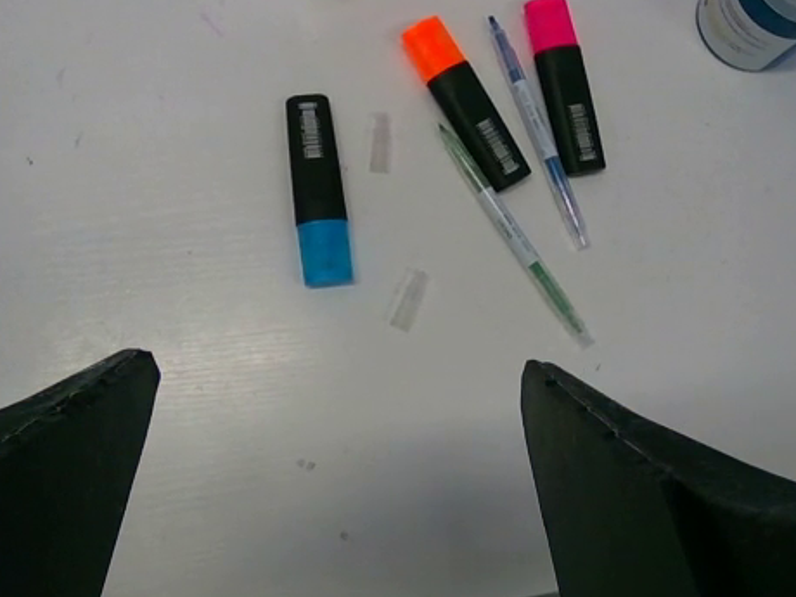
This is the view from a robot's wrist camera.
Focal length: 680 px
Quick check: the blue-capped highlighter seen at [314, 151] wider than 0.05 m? No.
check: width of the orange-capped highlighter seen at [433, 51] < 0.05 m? Yes.
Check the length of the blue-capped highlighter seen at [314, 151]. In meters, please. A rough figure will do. 0.10
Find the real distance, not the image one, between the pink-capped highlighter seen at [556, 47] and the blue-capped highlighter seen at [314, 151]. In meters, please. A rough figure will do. 0.15
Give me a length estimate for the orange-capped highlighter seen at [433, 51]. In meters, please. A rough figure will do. 0.10
